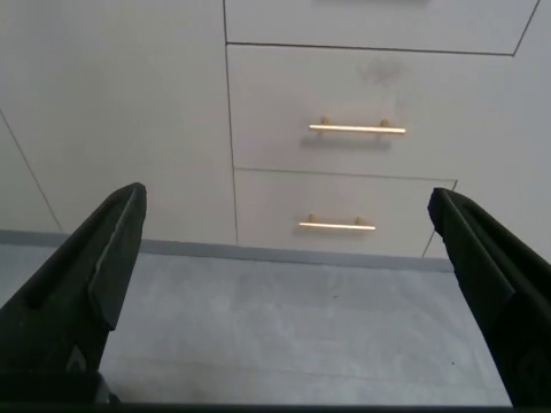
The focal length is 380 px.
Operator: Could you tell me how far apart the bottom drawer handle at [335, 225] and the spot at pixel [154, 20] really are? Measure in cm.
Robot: Approximately 46.9 cm.
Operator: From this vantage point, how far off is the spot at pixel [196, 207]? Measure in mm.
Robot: It's roughly 743 mm from the lens.
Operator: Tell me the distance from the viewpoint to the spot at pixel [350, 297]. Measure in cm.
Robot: Estimated at 82.3 cm.
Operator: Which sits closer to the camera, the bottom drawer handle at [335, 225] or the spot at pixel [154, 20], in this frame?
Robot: The spot at pixel [154, 20] is in front.
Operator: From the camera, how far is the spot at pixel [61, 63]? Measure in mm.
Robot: About 545 mm from the camera.
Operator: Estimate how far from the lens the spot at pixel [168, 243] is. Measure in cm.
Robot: The depth is 87.9 cm.
